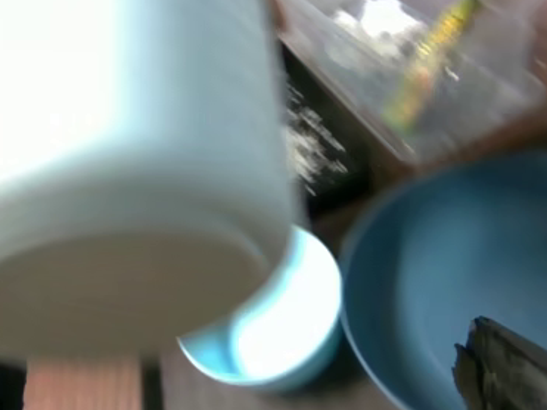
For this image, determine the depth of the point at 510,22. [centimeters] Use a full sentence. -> The point at 510,22 has a depth from the camera of 37.9 cm.
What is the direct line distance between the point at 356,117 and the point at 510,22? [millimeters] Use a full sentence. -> The vector from the point at 356,117 to the point at 510,22 has a length of 154 mm.
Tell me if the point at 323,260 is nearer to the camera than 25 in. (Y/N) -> Y
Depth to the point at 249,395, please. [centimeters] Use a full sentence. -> From the lens, the point at 249,395 is about 33.7 cm away.
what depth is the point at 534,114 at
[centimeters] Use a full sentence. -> Measured from the camera, the point at 534,114 is 41.4 cm away.
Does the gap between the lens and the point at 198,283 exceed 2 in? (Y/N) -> Y
